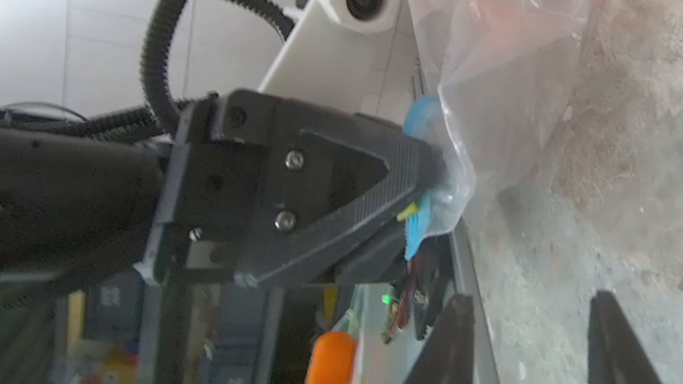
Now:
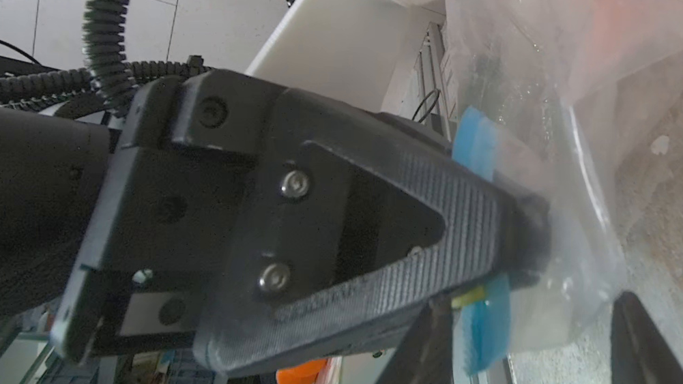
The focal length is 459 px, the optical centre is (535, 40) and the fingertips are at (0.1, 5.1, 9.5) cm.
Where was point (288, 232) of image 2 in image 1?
[293, 192]
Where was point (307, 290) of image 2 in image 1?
[307, 224]
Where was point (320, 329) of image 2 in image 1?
[316, 245]
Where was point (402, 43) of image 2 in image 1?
[371, 61]
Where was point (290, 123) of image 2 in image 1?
[289, 120]
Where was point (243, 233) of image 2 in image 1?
[263, 195]
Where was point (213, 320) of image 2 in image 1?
[247, 255]
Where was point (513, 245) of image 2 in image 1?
[427, 172]
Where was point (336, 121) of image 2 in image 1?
[319, 114]
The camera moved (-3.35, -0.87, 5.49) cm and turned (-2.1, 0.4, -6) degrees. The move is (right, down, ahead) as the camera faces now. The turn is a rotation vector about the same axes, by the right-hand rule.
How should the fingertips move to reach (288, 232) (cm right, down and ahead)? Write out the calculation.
Same point in image 1: (293, 192)
Lens distortion: small
With the camera's turn undone = (293, 192) rotated by (2.1, -0.4, 6) degrees = (278, 148)
Parallax in y = 148 - 232 = -84 px
Pixels from centre = 148 - 40 = 108 px
Depth = (focal length * move down - pixels from centre * move ahead) / parallax = (459 * (-0.87) - 108 * 5.49) / (-84) = (-399.33 - 592.92) / (-84) = -992.25 / (-84) = 11.8 cm
Right of the camera ~ -6.3 cm
Down from the camera ~ 4.6 cm
Offset = (right, down, depth) - fingertips = (-6.3, 4.6, 11.8) - (0.1, 5.1, 9.5) = (-6.4, -0.5, 2.3) cm
Would the fingertips close on that exact spot? no
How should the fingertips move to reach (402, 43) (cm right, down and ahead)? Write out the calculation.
Same point in image 1: (371, 61)
Lens distortion: small
With the camera's turn undone = (371, 61) rotated by (2.1, -0.4, 6) degrees = (367, 27)
Parallax in x = 367 - 402 = -35 px
Pixels from centre = 367 - 535 = -168 px
Depth = (focal length * move right - pixels from centre * move ahead) / parallax = (459 * (-3.35) - (-168) * 5.49) / (-35) = (-1537.65 - (-922.32)) / (-35) = -615.33 / (-35) = 17.6 cm
Right of the camera = (x - centre x) * depth / focal length = (402 - 535) * 17.6 / 459 = -5.1 cm
Down from the camera = (y - centre y) * depth / focal length = (43 - 40) * 17.6 / 459 = 0.1 cm
Offset = (right, down, depth) - fingertips = (-5.1, 0.1, 17.6) - (0.1, 5.1, 9.5) = (-5.2, -5.0, 8.1) cm
Would the fingertips close on that exact spot? no
